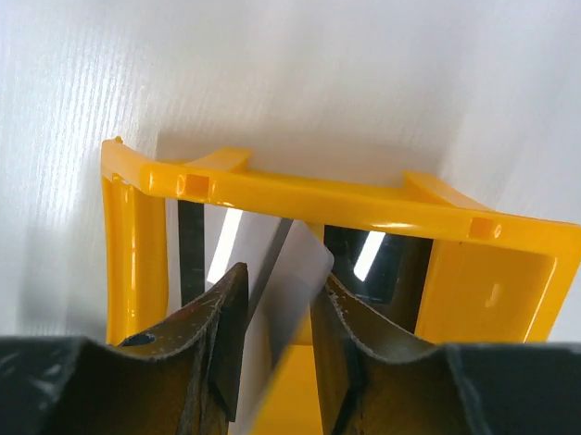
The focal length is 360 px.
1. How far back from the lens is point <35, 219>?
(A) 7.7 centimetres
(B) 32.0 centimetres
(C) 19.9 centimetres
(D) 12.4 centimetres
C
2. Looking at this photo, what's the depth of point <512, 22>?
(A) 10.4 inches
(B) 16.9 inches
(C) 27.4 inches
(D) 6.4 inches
D
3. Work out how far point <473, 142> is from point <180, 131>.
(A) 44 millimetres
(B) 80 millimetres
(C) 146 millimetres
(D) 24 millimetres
C
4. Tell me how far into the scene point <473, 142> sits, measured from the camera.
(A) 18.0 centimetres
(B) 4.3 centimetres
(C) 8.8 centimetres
A
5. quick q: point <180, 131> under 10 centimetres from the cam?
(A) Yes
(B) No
B
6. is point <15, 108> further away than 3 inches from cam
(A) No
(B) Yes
B
